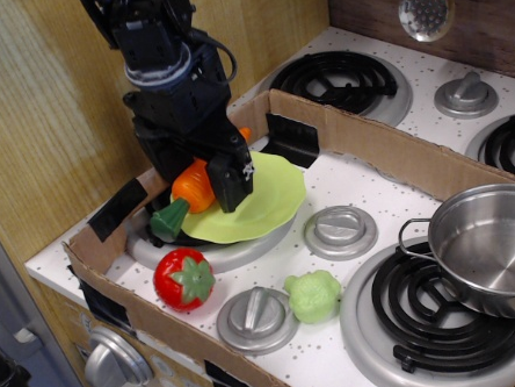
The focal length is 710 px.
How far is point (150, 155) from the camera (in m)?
0.48
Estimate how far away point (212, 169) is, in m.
0.44
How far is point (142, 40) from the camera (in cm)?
38.9
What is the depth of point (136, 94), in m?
0.47
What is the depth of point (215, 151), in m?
0.44
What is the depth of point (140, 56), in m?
0.40
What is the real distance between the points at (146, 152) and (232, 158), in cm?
7.7
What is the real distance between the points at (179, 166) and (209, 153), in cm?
6.2
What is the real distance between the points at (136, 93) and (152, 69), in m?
0.07
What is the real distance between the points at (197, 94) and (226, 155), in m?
0.04
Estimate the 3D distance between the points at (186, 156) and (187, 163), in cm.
0.6
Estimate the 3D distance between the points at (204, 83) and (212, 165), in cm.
5.0
